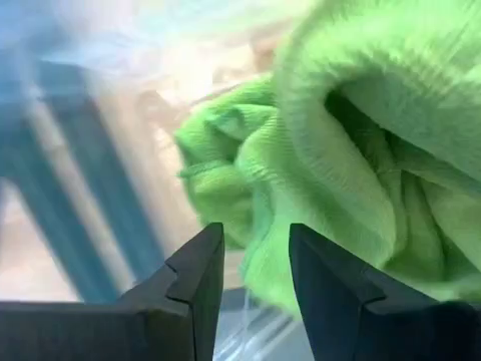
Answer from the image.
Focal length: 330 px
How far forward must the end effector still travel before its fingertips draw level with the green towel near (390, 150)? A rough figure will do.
3 cm
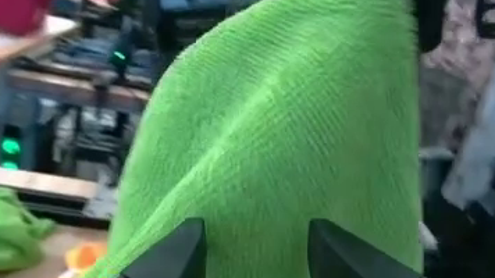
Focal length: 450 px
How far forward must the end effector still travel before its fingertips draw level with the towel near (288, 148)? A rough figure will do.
1 cm
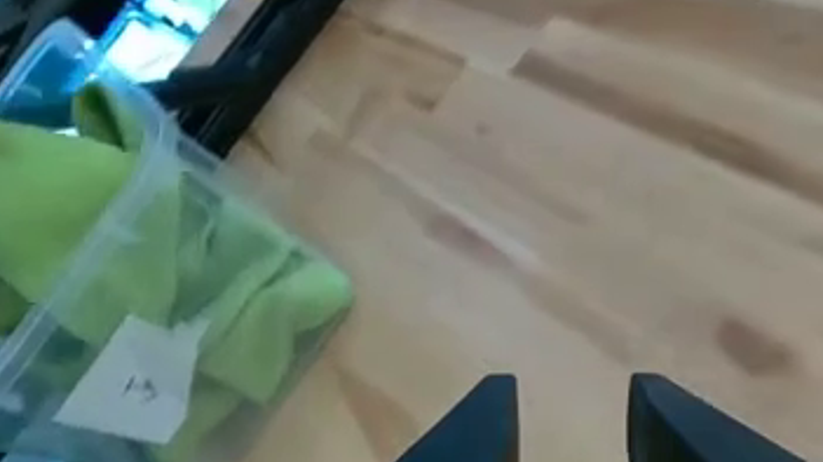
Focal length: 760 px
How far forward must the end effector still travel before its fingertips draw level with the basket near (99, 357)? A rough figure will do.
21 cm
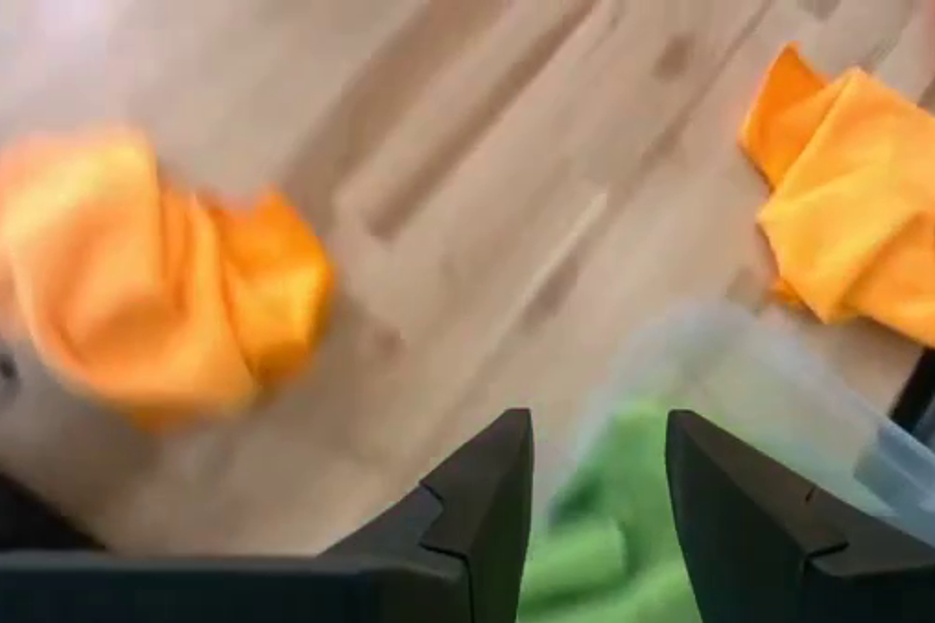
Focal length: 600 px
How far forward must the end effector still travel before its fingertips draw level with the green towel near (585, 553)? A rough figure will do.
17 cm
